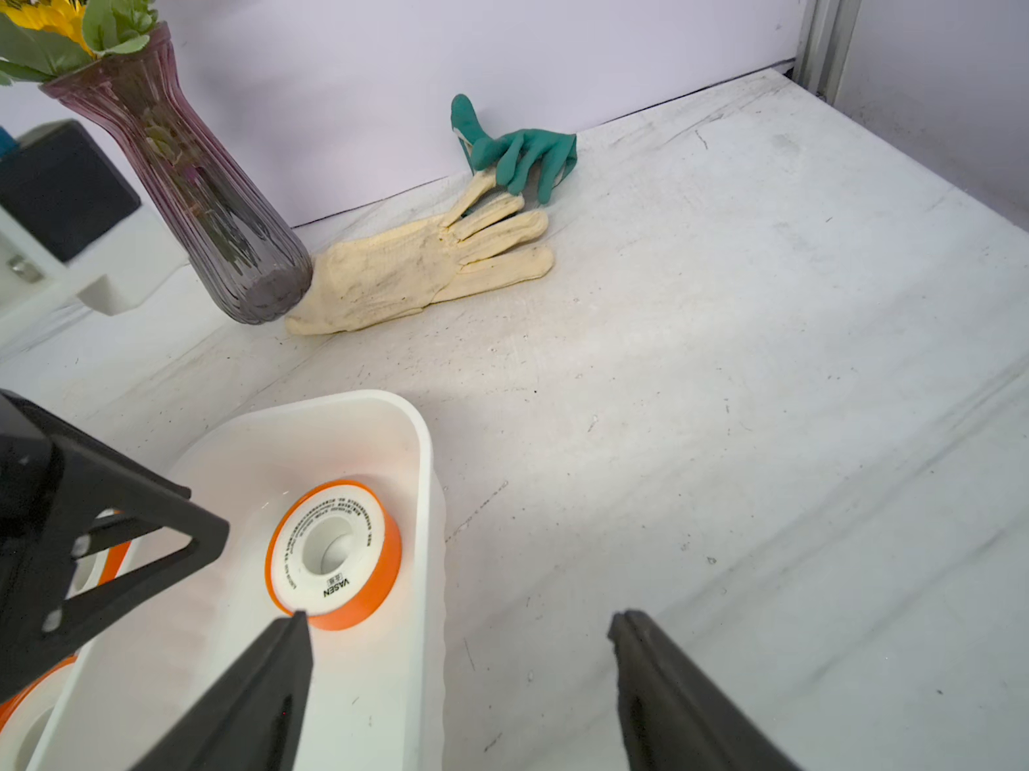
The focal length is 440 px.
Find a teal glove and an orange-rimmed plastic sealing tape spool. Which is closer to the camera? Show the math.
Teal glove: at (525, 146), depth ≈ 40.8 cm
Orange-rimmed plastic sealing tape spool: at (332, 562), depth ≈ 24.6 cm
Comparison: 24.6 < 40.8
Closer: orange-rimmed plastic sealing tape spool
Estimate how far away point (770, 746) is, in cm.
6.0
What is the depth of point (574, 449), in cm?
26.4
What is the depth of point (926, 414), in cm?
22.0
